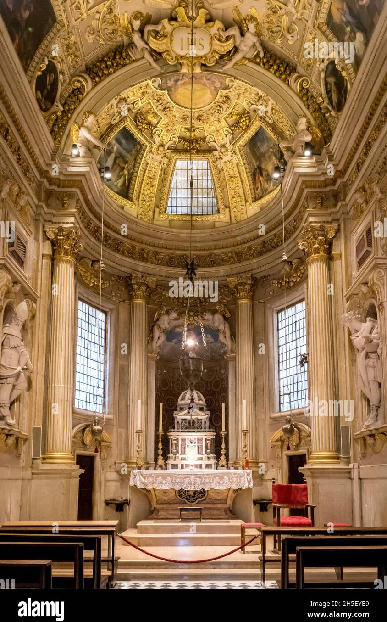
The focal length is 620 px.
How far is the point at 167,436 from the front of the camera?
1805 cm

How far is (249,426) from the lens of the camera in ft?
55.3

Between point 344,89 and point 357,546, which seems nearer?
point 357,546

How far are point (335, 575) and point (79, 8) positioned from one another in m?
12.3

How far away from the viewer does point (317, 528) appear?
858 cm

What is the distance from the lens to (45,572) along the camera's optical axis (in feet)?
17.1

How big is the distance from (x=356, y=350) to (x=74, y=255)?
681 cm

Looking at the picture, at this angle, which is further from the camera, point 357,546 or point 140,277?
point 140,277

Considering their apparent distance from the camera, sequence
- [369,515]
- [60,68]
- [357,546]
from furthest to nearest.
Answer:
[60,68]
[369,515]
[357,546]

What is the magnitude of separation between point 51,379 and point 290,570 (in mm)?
6731

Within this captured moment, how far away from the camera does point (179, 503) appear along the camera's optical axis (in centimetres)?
1484

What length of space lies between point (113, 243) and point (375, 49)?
8.74 m

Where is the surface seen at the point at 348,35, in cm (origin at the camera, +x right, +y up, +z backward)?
(310, 549, -1248)

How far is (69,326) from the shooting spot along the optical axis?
14226 millimetres

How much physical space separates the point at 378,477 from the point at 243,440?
5.44 metres

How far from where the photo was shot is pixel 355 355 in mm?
13422

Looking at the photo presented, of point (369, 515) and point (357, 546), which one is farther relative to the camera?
point (369, 515)

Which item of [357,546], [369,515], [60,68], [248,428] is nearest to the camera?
[357,546]

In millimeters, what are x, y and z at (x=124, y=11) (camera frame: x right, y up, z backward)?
(-1571, 6849, -14315)

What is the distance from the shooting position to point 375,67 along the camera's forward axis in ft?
36.2

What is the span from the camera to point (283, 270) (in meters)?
16.9

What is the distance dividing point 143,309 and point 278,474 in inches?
229

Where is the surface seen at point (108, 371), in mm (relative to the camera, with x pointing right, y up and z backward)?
(-2332, -1668, -17218)
